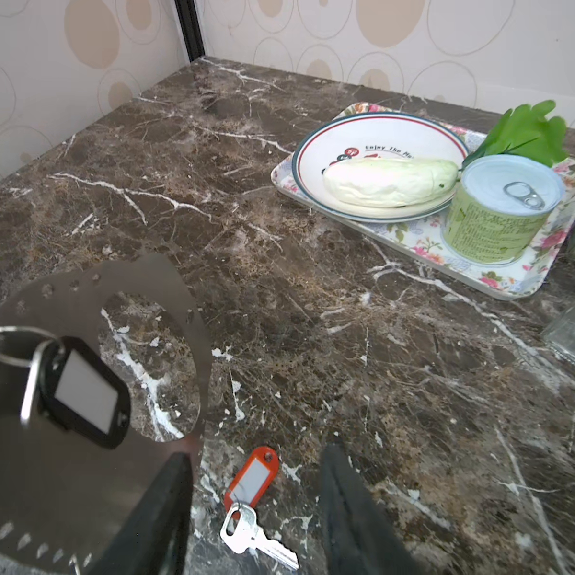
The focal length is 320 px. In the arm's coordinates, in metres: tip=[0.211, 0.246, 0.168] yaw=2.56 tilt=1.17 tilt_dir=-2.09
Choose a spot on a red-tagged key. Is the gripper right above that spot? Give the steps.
Red-tagged key: at (257, 474)
Going straight down, the gripper lands at: (287, 525)
Offset right in the picture ~ -0.020 m
Offset up in the picture ~ 0.029 m
Picture right, in the arm's axes = (cos(yaw), sin(yaw)) = (cos(2.56), sin(2.56)) = (-0.836, 0.549)
Picture up, in the arm's axes = (-sin(yaw), cos(yaw)) = (-0.549, -0.836)
Move = offset right * picture right + offset up * picture up = -0.020 * (-0.836, 0.549) + 0.029 * (-0.549, -0.836) = (0.001, -0.035) m
New position = tip + move = (0.211, 0.246) + (0.001, -0.035) = (0.212, 0.211) m
Length of the move = sqrt(0.001**2 + (-0.035)**2) = 0.035 m
Lined up (within 0.02 m)? 0.035 >= 0.02, so no
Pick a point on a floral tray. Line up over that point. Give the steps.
Floral tray: at (512, 280)
Going straight down, the gripper lands at: (287, 525)
Offset right in the picture ~ 0.218 m
Offset up in the picture ~ 0.165 m
Picture right, in the arm's axes = (cos(yaw), sin(yaw)) = (cos(2.56), sin(2.56)) = (-0.836, 0.549)
Picture up, in the arm's axes = (-sin(yaw), cos(yaw)) = (-0.549, -0.836)
Move = offset right * picture right + offset up * picture up = 0.218 * (-0.836, 0.549) + 0.165 * (-0.549, -0.836) = (-0.273, -0.018) m
New position = tip + move = (0.211, 0.246) + (-0.273, -0.018) = (-0.062, 0.228) m
Length of the move = sqrt((-0.273)**2 + (-0.018)**2) = 0.274 m
Lined up before the move (within 0.02 m)? 0.274 >= 0.02, so no
